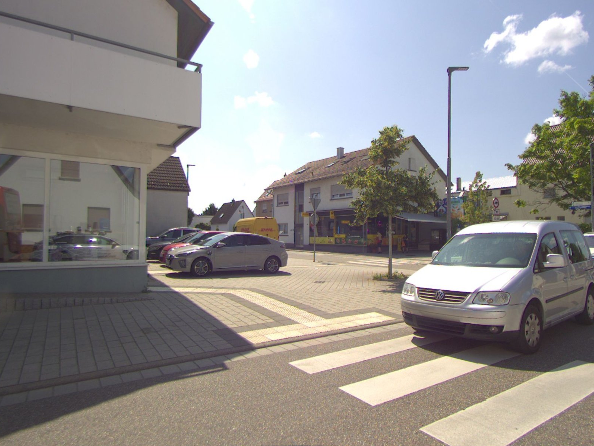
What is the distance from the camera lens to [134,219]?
29.4ft

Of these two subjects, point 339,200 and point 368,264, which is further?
point 339,200

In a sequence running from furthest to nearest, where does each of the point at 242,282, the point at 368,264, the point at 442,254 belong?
the point at 368,264 > the point at 242,282 > the point at 442,254

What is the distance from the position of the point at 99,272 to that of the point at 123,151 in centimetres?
276

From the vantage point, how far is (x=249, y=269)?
547 inches

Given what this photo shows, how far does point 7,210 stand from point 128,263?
5.55 m

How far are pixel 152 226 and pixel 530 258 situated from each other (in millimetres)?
19933

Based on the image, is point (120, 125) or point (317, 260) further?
point (317, 260)

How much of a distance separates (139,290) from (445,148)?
9.37 metres

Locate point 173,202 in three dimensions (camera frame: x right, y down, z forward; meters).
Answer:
(-7.38, -1.17, 21.98)

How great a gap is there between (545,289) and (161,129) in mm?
7555

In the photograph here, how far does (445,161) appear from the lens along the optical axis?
10961 millimetres

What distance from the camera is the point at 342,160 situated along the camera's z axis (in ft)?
121

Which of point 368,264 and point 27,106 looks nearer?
point 27,106

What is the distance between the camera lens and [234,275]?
1209 cm

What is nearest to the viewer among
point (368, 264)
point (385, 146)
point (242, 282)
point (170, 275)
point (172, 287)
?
point (172, 287)

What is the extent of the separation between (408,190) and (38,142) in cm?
991

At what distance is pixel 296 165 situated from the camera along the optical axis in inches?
1820

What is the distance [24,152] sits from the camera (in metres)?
7.76

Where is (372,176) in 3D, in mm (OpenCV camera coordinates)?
(2376, -1399, 11521)

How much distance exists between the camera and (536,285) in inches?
197

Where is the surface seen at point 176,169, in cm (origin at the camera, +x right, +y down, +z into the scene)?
(-770, -329, 2358)

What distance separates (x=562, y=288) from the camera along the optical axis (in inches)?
221
